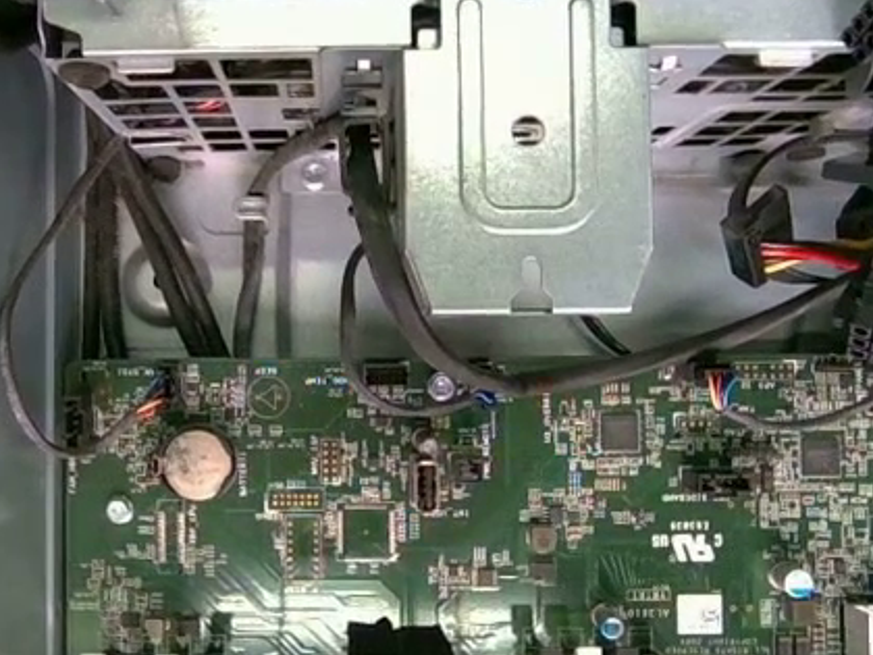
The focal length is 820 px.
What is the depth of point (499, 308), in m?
0.159
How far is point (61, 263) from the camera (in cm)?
24.5
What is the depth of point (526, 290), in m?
0.159
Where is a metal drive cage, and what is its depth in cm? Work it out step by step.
Pixel: (528, 84)
Endpoints: (63, 63), (849, 63)
Apparent size = 849 - 63 = 786 px
Actual size ≈ 16.7 cm
Distance = focal length · actual size / apparent size = 820 · 16.7 / 786 = 17.4 cm
